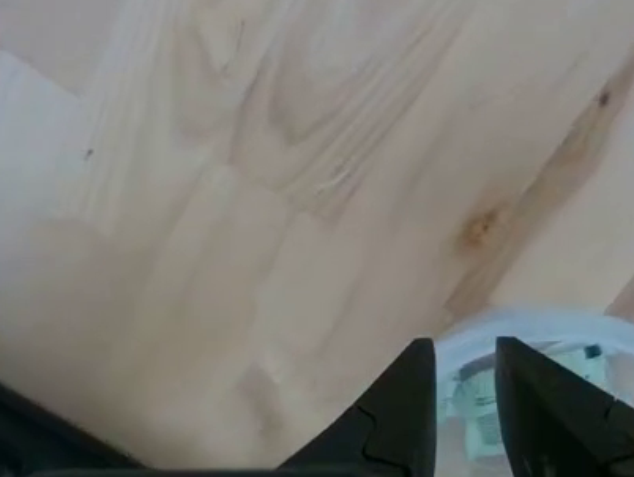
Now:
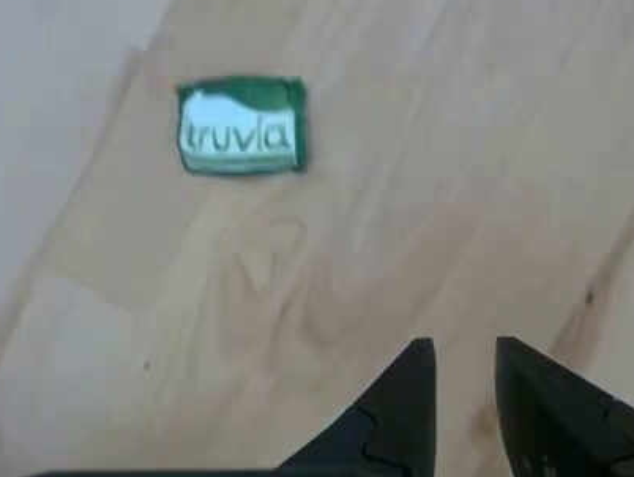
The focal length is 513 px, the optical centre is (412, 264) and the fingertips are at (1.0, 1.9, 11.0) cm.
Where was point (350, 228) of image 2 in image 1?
out of view
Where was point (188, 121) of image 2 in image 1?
out of view
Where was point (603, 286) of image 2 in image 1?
[622, 87]
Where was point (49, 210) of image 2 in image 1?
out of view
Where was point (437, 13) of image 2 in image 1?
out of view
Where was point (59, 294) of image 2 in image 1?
out of view
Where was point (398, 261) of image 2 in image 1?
[384, 42]
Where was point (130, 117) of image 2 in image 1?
out of view
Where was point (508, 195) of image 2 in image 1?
out of view
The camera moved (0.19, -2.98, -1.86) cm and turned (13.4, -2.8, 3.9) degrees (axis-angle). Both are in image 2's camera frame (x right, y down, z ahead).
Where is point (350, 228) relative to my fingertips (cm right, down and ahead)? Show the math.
In image 1: out of view, so can't triangulate
Depth ≈ 19.2 cm
Right of the camera = (x − centre x) × depth / focal length = (350 − 412) × 19.2 / 513 = -2.3 cm
Down from the camera = (y − centre y) × depth / focal length = (228 − 264) × 19.2 / 513 = -1.3 cm
Offset = (right, down, depth) − fingertips = (-2.3, -1.3, 19.2) − (1.0, 1.9, 11.0) = (-3.3, -3.2, 8.2) cm
Would closing now pinch that exact spot? no
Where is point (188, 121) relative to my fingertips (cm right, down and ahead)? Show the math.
In image 1: out of view, so can't triangulate
Depth ≈ 19.2 cm
Right of the camera = (x − centre x) × depth / focal length = (188 − 412) × 19.2 / 513 = -8.4 cm
Down from the camera = (y − centre y) × depth / focal length = (121 − 264) × 19.2 / 513 = -5.4 cm
Offset = (right, down, depth) − fingertips = (-8.4, -5.4, 19.2) − (1.0, 1.9, 11.0) = (-9.4, -7.3, 8.2) cm
Would closing now pinch that exact spot? no
